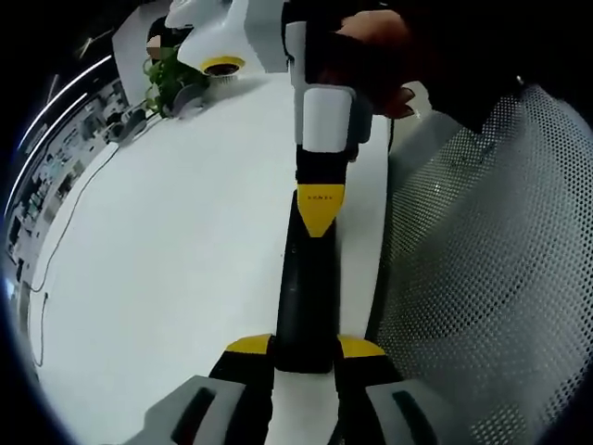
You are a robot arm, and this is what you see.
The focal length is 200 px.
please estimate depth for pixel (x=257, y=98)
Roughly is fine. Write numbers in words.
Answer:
three hundred seventy-three millimetres
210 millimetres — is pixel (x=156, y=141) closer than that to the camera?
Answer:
no
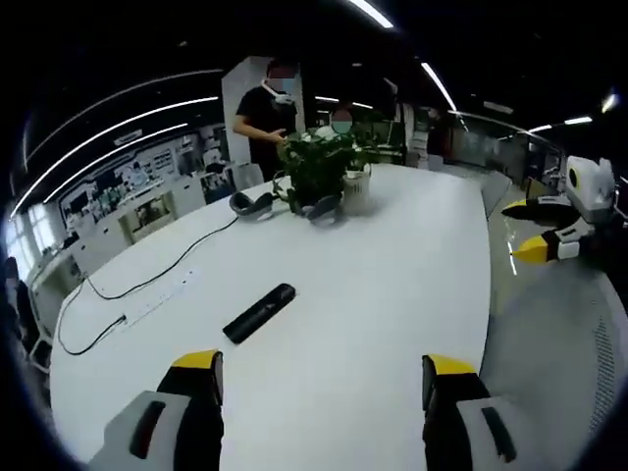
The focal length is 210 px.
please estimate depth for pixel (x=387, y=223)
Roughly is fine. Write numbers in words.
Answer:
five hundred ninety-one millimetres
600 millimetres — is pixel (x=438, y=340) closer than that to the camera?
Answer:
yes
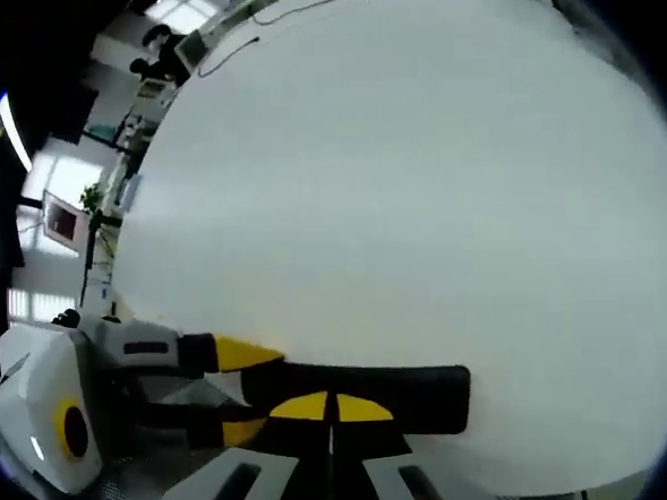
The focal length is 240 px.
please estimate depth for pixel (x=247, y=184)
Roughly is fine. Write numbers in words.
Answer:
two hundred twelve millimetres
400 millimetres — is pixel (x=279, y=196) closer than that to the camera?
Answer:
yes
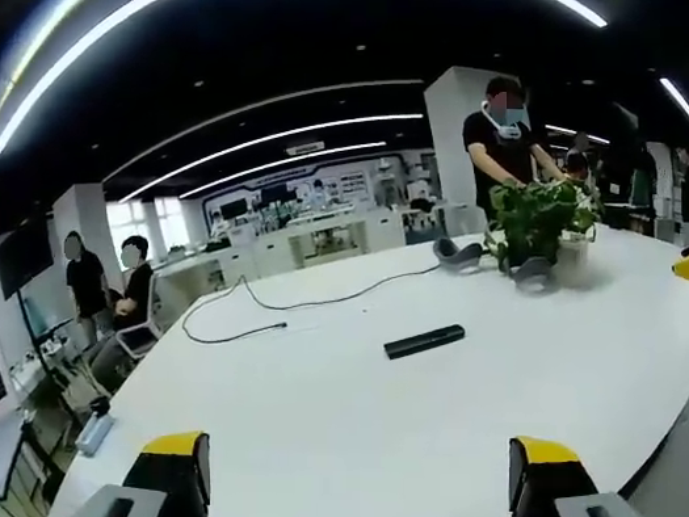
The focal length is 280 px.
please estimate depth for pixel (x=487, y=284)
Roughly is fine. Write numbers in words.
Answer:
six hundred fifty-four millimetres
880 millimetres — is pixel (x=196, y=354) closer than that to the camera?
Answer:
yes
